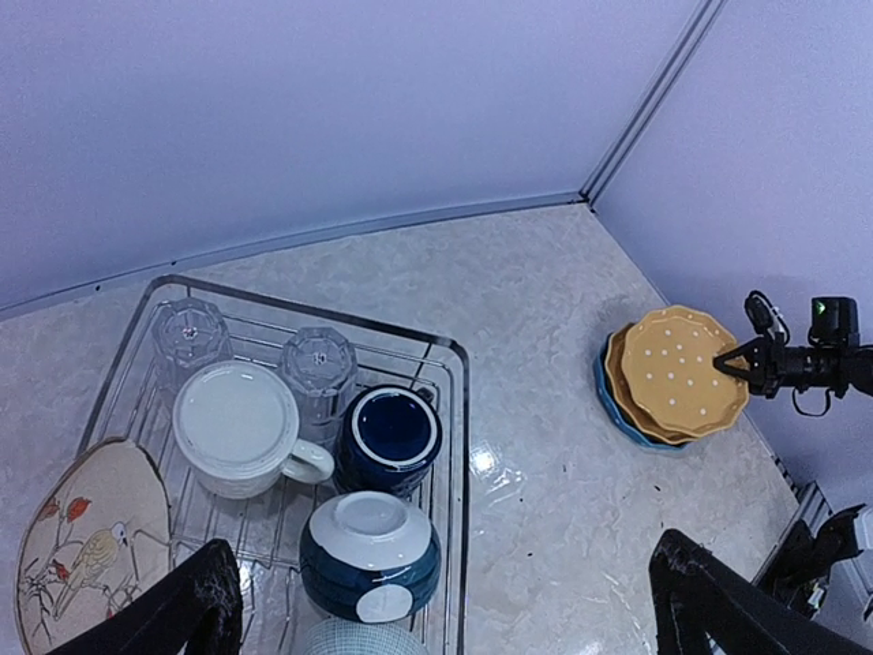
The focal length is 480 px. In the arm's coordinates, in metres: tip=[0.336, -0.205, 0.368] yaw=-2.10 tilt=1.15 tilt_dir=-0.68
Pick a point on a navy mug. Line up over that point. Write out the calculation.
Navy mug: at (389, 442)
Spot straight below the gripper: (324, 622)
Gap right in the picture ≈ 0.038 m
Gap up in the picture ≈ 0.143 m
Picture right, in the arm's axes = (cos(yaw), sin(yaw)) = (cos(-2.10), sin(-2.10)) = (-0.505, -0.863)
Picture up, in the arm's axes = (-sin(yaw), cos(yaw)) = (0.863, -0.505)
Move = gap right * picture right + gap up * picture up = 0.038 * (-0.505, -0.863) + 0.143 * (0.863, -0.505) = (0.104, -0.105) m
Goal = tip + move = (0.336, -0.205) + (0.104, -0.105) = (0.440, -0.310) m
Distance to move = sqrt(0.104^2 + (-0.105)^2) = 0.148 m
Lined up already (within 0.02 m)? 0.148 >= 0.02, so no
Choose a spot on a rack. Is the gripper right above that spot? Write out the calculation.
Rack: at (262, 526)
Spot straight below the gripper: (324, 622)
Gap right in the picture ≈ -0.056 m
Gap up in the picture ≈ 0.089 m
Picture right, in the arm's axes = (cos(yaw), sin(yaw)) = (cos(-2.10), sin(-2.10)) = (-0.505, -0.863)
Picture up, in the arm's axes = (-sin(yaw), cos(yaw)) = (0.863, -0.505)
Move = gap right * picture right + gap up * picture up = -0.056 * (-0.505, -0.863) + 0.089 * (0.863, -0.505) = (0.105, 0.003) m
Goal = tip + move = (0.336, -0.205) + (0.105, 0.003) = (0.441, -0.202) m
Distance to move = sqrt(0.105^2 + 0.003^2) = 0.105 m
Lined up (within 0.02 m)? 0.105 >= 0.02, so no
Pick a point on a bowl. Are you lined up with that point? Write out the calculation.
Bowl: at (368, 545)
Spot straight below the gripper: (324, 622)
Gap right in the picture ≈ 0.024 m
Gap up in the picture ≈ 0.057 m
Picture right, in the arm's axes = (cos(yaw), sin(yaw)) = (cos(-2.10), sin(-2.10)) = (-0.505, -0.863)
Picture up, in the arm's axes = (-sin(yaw), cos(yaw)) = (0.863, -0.505)
Move = gap right * picture right + gap up * picture up = 0.024 * (-0.505, -0.863) + 0.057 * (0.863, -0.505) = (0.037, -0.049) m
Goal = tip + move = (0.336, -0.205) + (0.037, -0.049) = (0.373, -0.254) m
Distance to move = sqrt(0.037^2 + (-0.049)^2) = 0.061 m
Lined up (within 0.02 m)? 0.061 >= 0.02, so no
